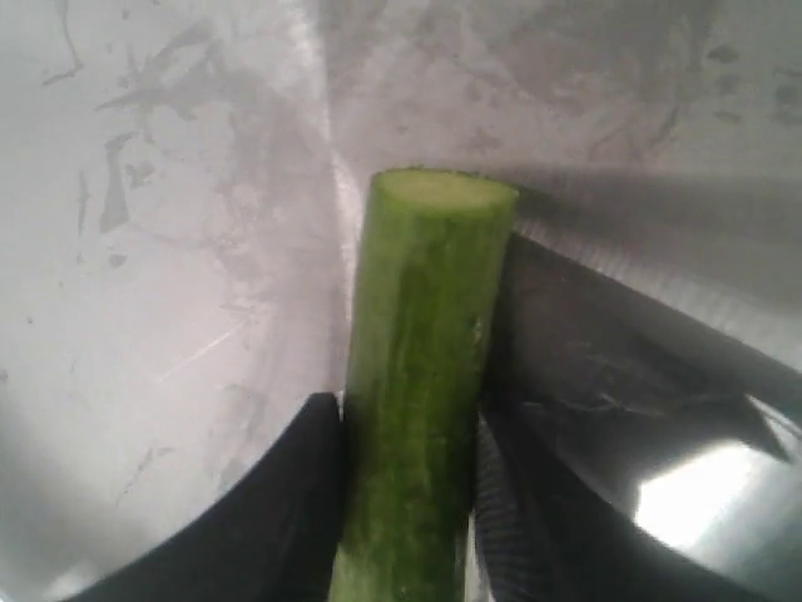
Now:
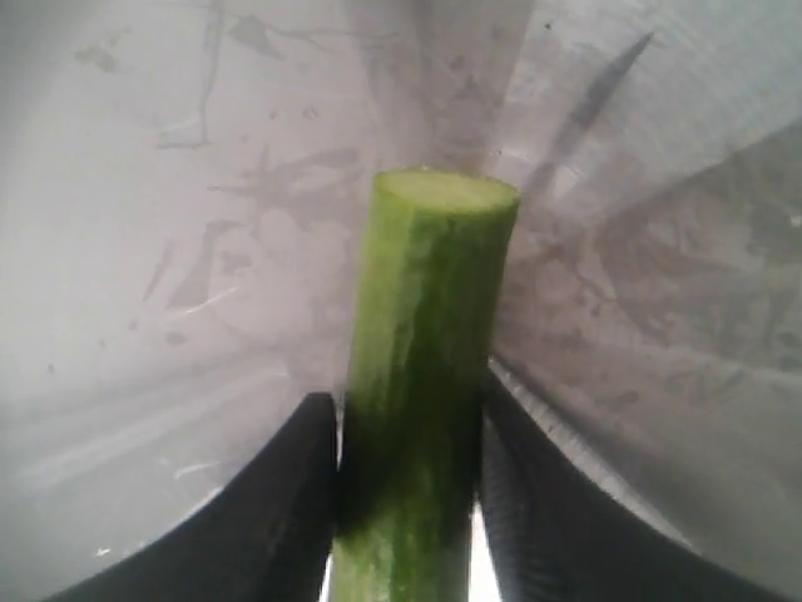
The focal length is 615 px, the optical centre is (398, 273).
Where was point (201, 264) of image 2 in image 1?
[113, 184]
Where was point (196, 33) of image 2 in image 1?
out of view
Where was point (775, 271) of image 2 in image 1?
out of view
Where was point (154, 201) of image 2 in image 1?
[56, 138]
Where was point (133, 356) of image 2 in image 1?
[88, 289]
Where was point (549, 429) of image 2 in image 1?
hidden
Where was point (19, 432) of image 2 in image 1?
[22, 382]
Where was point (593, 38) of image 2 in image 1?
out of view
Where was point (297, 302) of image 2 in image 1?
[206, 192]
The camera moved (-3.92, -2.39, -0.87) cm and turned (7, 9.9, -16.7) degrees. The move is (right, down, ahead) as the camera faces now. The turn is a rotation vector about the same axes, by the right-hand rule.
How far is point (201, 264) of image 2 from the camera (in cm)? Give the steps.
In image 1: (113, 184)
Lens distortion: small
With the camera's turn undone = (113, 184) rotated by (-7, -9.9, 16.7) degrees = (11, 154)
Shift in x = 11 - 201 = -190 px
Pixels from centre = 11 - 398 = -387 px
Depth = (focal length * move right - pixels from centre * move ahead) / shift = (615 * (-3.92) - (-387) * (-0.87)) / (-190) = (-2410.8 - 336.69) / (-190) = -2747.49 / (-190) = 14.5 cm
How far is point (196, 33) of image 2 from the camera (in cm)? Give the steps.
In image 1: out of view, so can't triangulate
Depth by eye: about 15.1 cm
